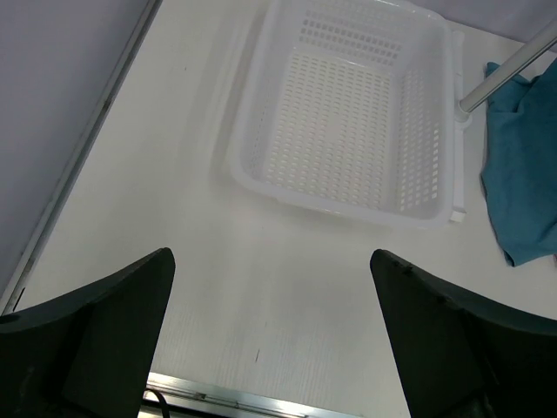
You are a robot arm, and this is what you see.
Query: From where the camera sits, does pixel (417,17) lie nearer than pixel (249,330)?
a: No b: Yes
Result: a
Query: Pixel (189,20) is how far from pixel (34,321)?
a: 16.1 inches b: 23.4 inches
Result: b
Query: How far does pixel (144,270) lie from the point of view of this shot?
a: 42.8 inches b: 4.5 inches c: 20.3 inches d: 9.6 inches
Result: b
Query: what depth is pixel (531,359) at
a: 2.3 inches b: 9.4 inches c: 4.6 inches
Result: a
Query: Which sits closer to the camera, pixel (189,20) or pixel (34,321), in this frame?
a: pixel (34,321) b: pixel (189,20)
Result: a
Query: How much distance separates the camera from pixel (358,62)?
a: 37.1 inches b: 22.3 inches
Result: b
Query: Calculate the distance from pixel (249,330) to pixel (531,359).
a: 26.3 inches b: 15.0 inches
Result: b
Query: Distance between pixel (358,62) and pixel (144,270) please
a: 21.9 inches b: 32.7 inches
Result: a
